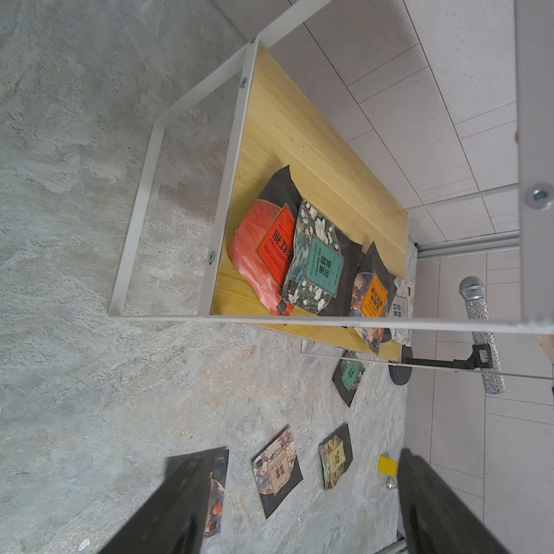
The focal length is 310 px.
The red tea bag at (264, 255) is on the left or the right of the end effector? That's left.
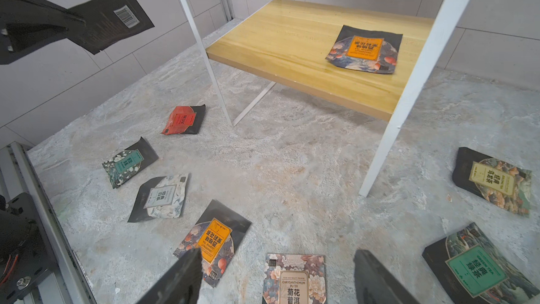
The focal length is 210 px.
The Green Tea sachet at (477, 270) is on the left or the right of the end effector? That's right.
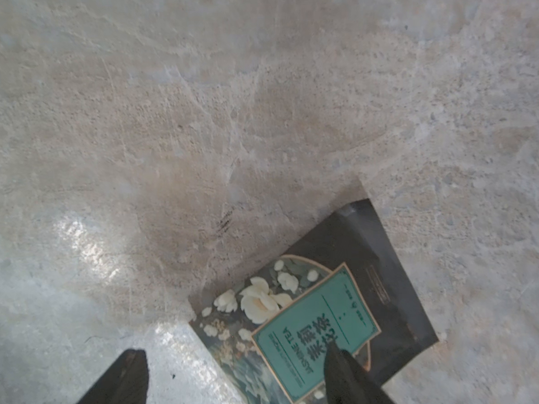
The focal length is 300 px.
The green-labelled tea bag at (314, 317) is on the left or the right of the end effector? That's right.
